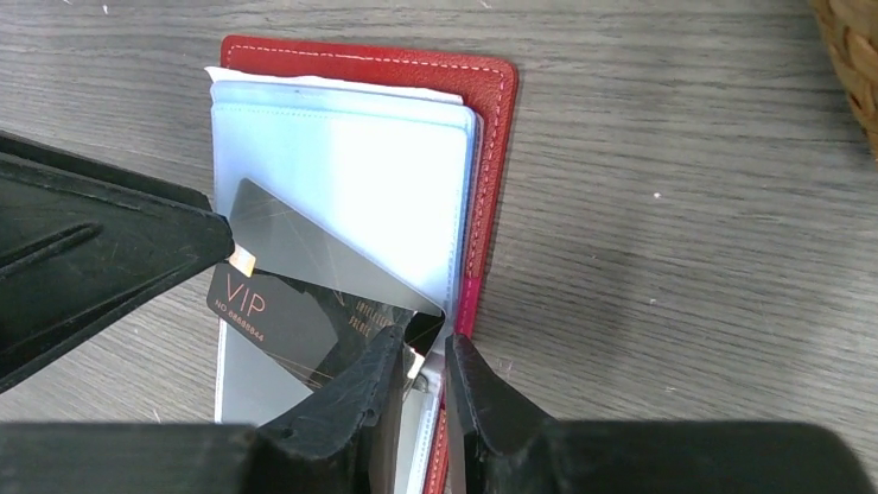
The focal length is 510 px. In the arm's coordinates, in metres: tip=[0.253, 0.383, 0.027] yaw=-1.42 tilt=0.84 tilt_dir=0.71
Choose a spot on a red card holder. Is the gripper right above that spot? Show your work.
Red card holder: at (476, 77)
Spot straight below the gripper: (427, 342)
Gap right in the image ≈ 0.012 m
Gap up in the image ≈ 0.073 m
Image right, in the arm's axes = (cos(yaw), sin(yaw)) = (cos(-1.42), sin(-1.42)) = (0.150, -0.989)
Image up, in the arm's axes = (-sin(yaw), cos(yaw)) = (0.989, 0.150)
Move = gap right × image right + gap up × image up = 0.012 × (0.150, -0.989) + 0.073 × (0.989, 0.150) = (0.074, -0.001) m
New position = tip + move = (0.253, 0.383) + (0.074, -0.001) = (0.327, 0.382) m
Length of the move = √(0.074² + (-0.001)²) = 0.074 m
Lined up (within 0.02 m)? 0.074 ≥ 0.02, so no
